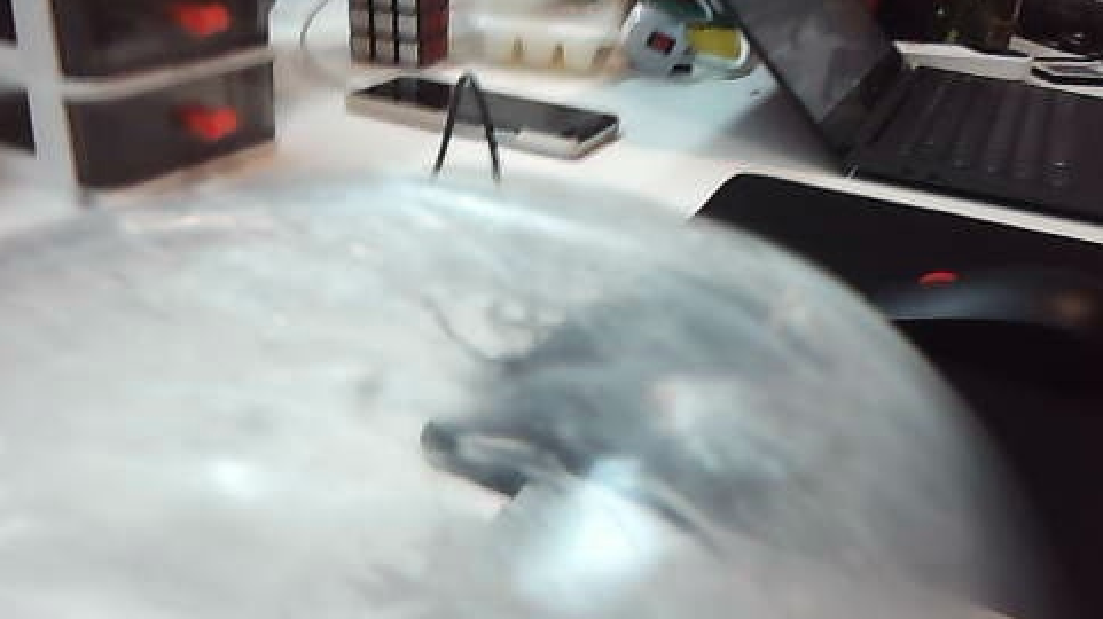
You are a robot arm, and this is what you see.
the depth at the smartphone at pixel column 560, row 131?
24.9 in

